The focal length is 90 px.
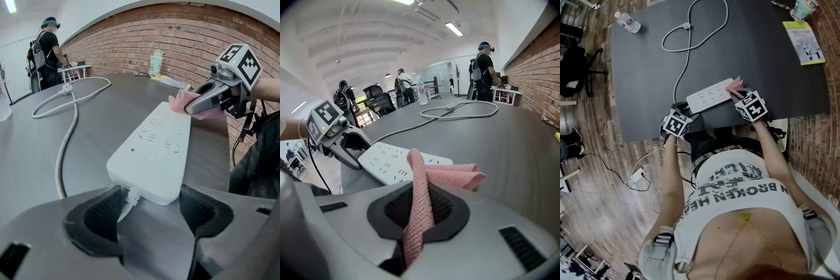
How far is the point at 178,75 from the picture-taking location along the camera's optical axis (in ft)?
2.137

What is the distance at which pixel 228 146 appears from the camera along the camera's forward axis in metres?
0.182

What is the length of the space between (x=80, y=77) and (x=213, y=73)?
216.2 cm

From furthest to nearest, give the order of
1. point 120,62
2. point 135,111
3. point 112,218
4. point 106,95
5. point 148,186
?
point 120,62, point 106,95, point 135,111, point 148,186, point 112,218

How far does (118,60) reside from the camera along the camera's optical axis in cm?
96.2

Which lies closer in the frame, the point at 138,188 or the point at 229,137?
the point at 138,188

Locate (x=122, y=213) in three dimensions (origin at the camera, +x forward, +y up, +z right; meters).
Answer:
(0.087, -0.080, -0.021)

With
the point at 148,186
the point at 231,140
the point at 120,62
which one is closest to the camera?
the point at 148,186

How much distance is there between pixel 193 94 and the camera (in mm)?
175

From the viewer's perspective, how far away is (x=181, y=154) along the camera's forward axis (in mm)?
116

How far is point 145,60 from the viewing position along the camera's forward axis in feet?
2.516

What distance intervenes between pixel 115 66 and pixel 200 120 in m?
1.308

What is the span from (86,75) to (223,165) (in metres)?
2.432

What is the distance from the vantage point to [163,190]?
8.4cm

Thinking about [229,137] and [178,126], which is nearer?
[178,126]

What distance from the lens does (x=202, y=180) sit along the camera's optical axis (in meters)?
0.120

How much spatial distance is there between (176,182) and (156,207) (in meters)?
0.040

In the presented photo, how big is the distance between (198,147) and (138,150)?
0.132 metres

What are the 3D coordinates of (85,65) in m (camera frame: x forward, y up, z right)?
(1.492, 1.500, -1.147)

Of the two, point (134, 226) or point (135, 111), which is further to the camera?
point (135, 111)

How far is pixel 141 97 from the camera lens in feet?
1.049

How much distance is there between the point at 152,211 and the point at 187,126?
151 mm

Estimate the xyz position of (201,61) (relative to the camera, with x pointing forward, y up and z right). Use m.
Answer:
(0.479, 0.583, 0.434)
